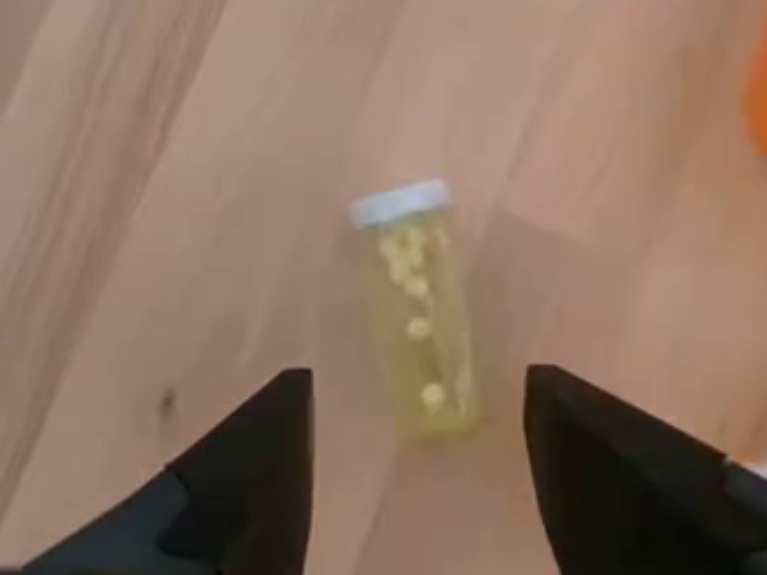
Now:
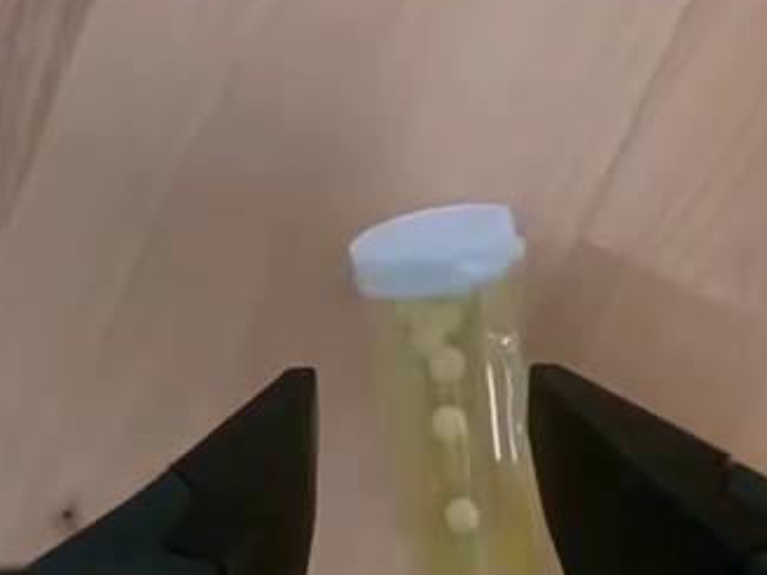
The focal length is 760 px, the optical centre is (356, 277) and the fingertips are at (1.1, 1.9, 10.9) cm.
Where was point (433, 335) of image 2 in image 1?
[404, 268]
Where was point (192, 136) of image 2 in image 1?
[250, 152]
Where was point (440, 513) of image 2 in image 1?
[418, 394]
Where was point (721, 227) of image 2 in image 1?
[590, 201]
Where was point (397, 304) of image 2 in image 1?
[378, 251]
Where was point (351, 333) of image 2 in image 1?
[348, 275]
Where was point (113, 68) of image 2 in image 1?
[204, 113]
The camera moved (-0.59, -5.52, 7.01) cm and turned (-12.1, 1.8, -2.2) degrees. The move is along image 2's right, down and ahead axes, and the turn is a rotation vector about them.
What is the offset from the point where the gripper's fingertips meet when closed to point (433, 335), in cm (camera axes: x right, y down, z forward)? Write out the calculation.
Match in image 1: (404, 268)
Lens distortion: small
Without the rotation = (404, 268) rotated by (12.1, -1.8, 2.2) degrees = (384, 106)
Parallax in y = 106 - 335 = -229 px
Pixels from centre = 106 - 277 = -171 px
Depth = (focal length × move down - pixels from centre × move ahead) / parallax = (760 × (-5.52) - (-171) × 7.01) / (-229) = (-4195.2 - (-1198.71)) / (-229) = -2996.49 / (-229) = 13.1 cm
Right of the camera = (x - centre x) × depth / focal length = (433 - 356) × 13.1 / 760 = 1.3 cm
Down from the camera = (y - centre y) × depth / focal length = (335 - 277) × 13.1 / 760 = 1.0 cm
From the fingertips = (right, down, depth) - fingertips = (1.3, 1.0, 13.1) - (1.1, 1.9, 10.9) = (0.2, -0.9, 2.2) cm
Is that point where the fingertips would close? no
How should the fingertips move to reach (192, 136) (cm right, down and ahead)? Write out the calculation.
Match in image 1: (250, 152)
Lens distortion: small
Without the rotation = (250, 152) rotated by (12.1, -1.8, 2.2) degrees = (227, -27)
Parallax in y = -27 - 136 = -163 px
Pixels from centre = -27 - 277 = -304 px
Depth = (focal length × move down - pixels from centre × move ahead) / parallax = (760 × (-5.52) - (-304) × 7.01) / (-163) = (-4195.2 - (-2131.04)) / (-163) = -2064.16 / (-163) = 12.7 cm
Right of the camera = (x - centre x) × depth / focal length = (192 - 356) × 12.7 / 760 = -2.7 cm
Down from the camera = (y - centre y) × depth / focal length = (136 - 277) × 12.7 / 760 = -2.4 cm
From the fingertips = (right, down, depth) - fingertips = (-2.7, -2.4, 12.7) - (1.1, 1.9, 10.9) = (-3.8, -4.3, 1.8) cm
Is that point where the fingertips would close? no
